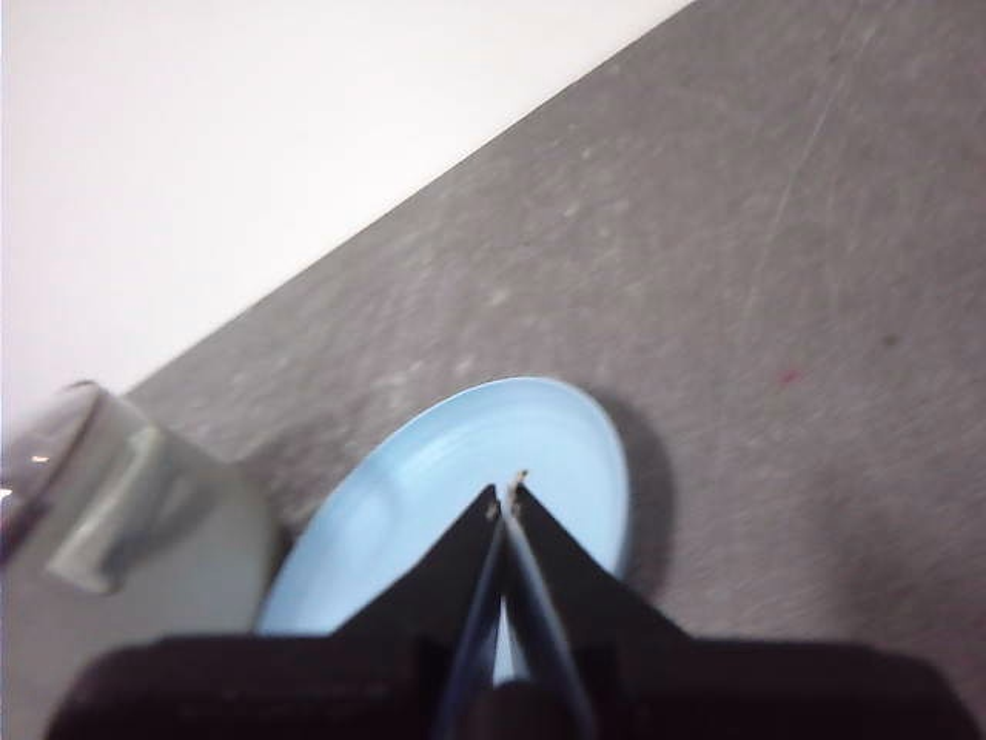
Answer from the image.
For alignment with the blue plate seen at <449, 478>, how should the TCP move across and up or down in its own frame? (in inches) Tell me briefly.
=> Shift 1.1 in to the left and 4.4 in down.
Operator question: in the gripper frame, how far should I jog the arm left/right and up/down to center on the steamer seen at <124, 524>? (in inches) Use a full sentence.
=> It's 6.0 in to the left and 3.4 in down in the gripper's frame.
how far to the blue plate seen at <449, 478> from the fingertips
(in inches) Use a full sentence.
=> The gap between the jaw tips and the blue plate seen at <449, 478> is about 9.1 in.
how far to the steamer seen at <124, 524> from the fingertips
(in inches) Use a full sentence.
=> The gap between the jaw tips and the steamer seen at <124, 524> is about 8.4 in.
